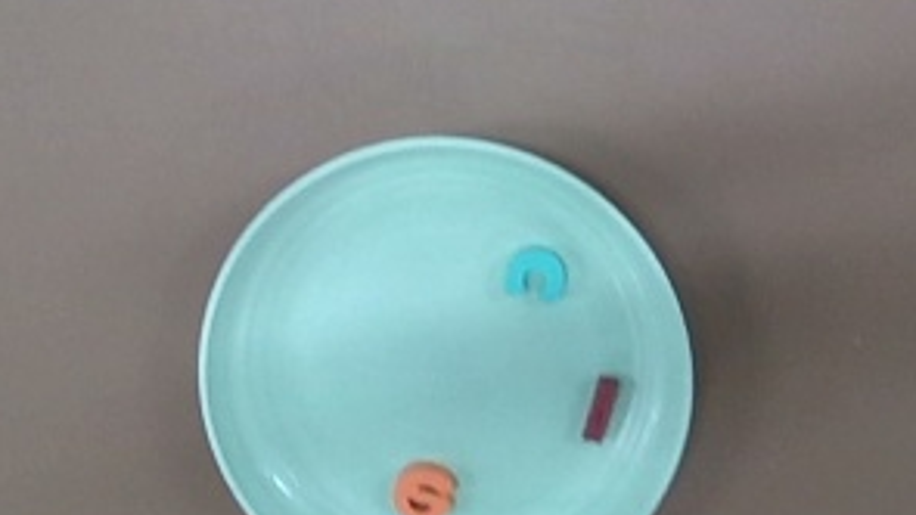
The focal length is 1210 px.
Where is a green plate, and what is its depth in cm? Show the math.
Location: (395, 327)
Opposite edges: (200, 376), (690, 376)
Apparent span = 690 - 200 = 490 px
Actual span ≈ 19.7 cm
Distance from the camera = focal length · actual span / apparent span = 1210 · 19.7 / 490 = 48.6 cm
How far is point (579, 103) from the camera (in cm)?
49.0
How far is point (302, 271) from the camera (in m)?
0.497
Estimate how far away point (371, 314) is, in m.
0.499
